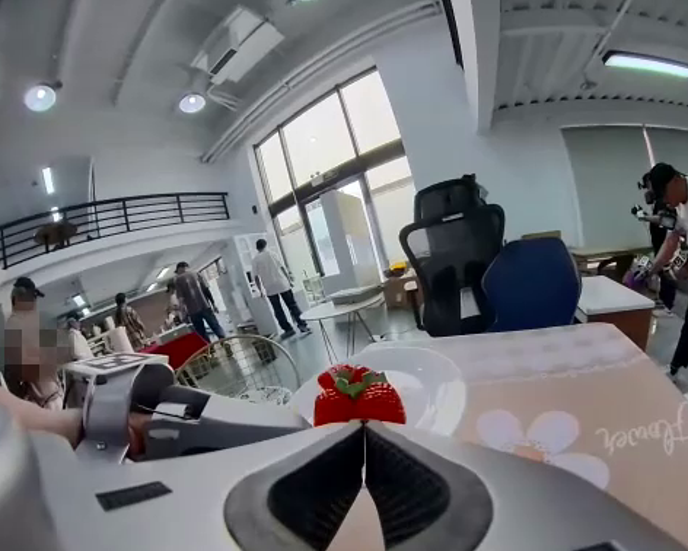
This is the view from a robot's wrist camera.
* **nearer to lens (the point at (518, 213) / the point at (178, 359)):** point at (178, 359)
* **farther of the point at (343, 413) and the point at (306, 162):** point at (306, 162)
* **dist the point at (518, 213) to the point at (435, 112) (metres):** 2.00
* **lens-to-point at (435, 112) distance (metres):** 2.98
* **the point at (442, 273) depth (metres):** 1.05
